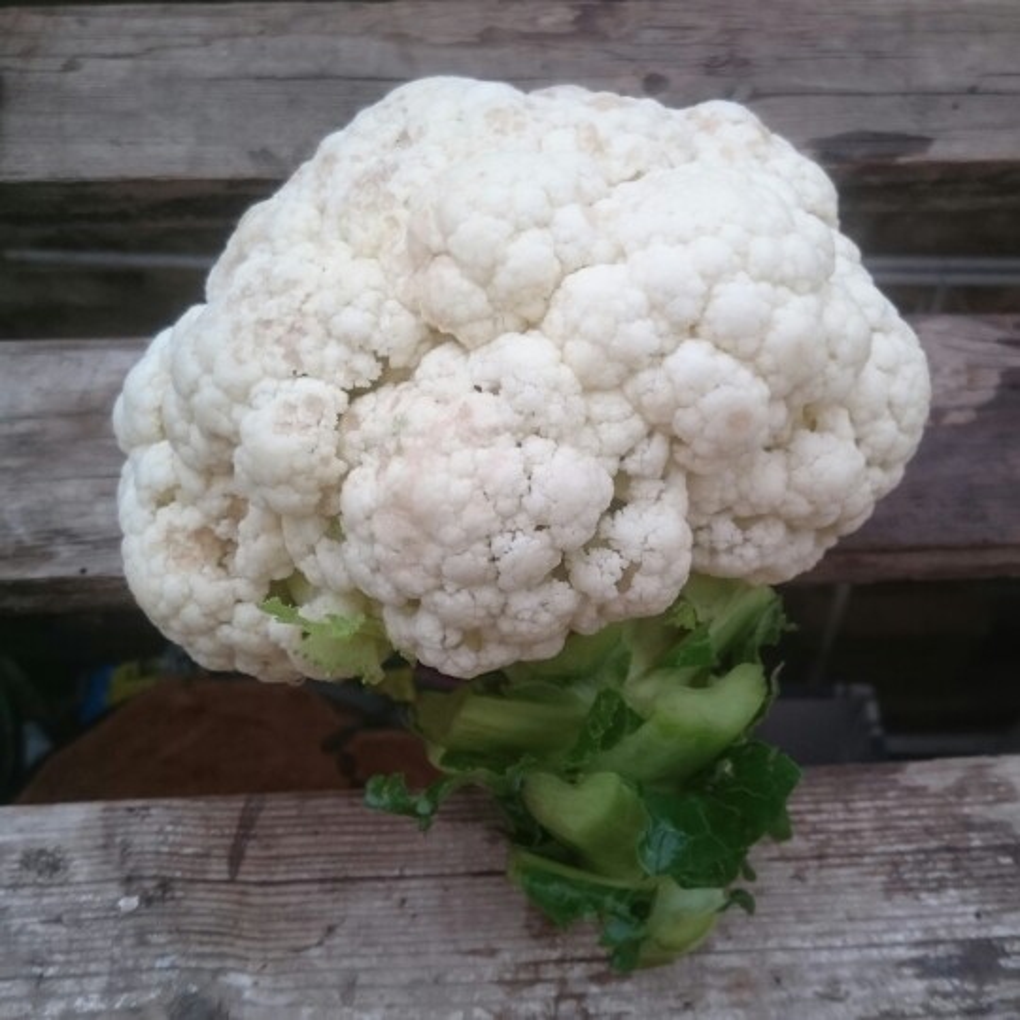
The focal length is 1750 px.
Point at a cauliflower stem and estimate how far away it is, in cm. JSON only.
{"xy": [624, 769], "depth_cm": 41.5}
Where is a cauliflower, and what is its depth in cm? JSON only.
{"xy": [529, 465], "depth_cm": 36.3}
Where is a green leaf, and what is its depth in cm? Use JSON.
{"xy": [718, 816], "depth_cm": 41.2}
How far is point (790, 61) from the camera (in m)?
0.544
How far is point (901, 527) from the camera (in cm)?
48.2
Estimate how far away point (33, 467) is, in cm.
49.5
